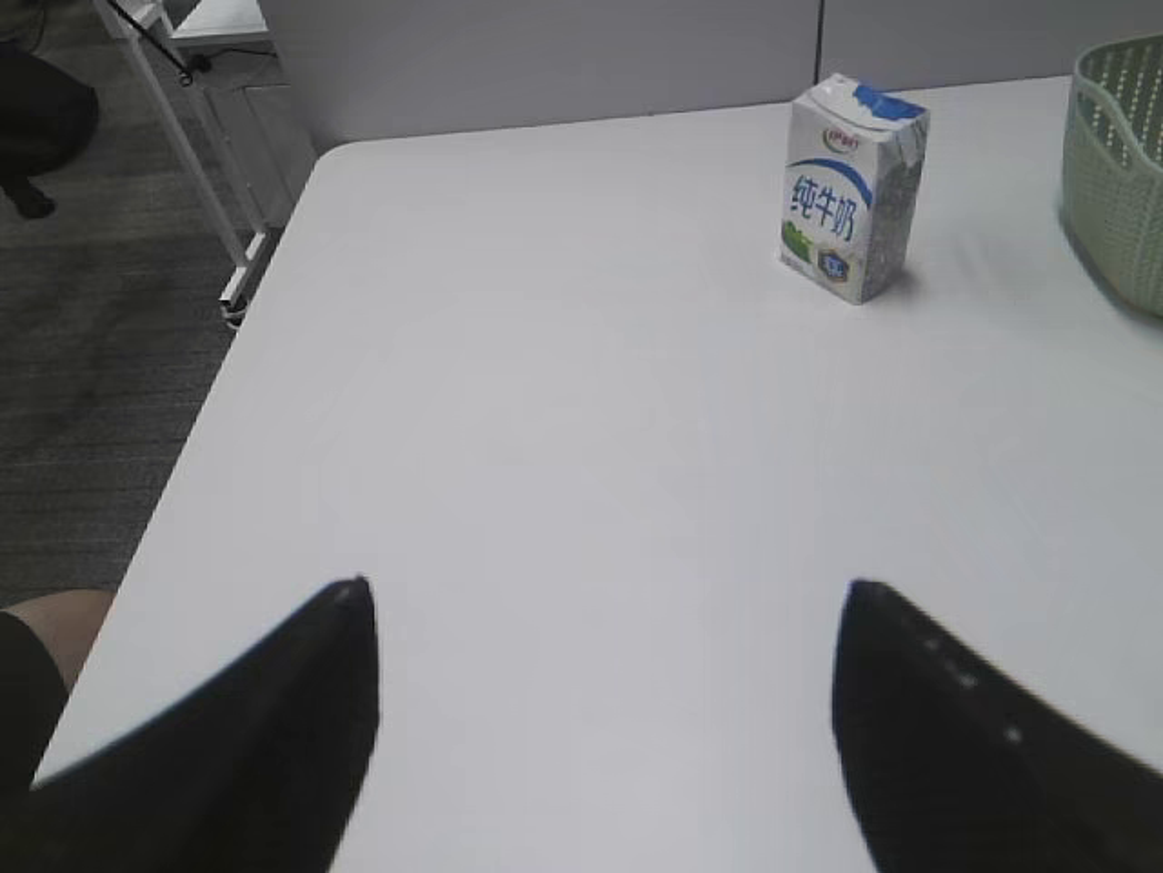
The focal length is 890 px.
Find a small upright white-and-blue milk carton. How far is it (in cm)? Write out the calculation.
Location: (853, 188)
Edge pixels: (828, 292), (866, 86)
Apparent size = sqrt((866 - 828)**2 + (292 - 86)**2) = 209 px
Physical size ~ 11.0 cm
Distance from the camera = focal length * physical size / apparent size = 890 * 11.0 / 209 = 46.8 cm
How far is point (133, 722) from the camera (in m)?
0.371
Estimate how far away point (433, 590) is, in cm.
39.9
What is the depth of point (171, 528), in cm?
44.1
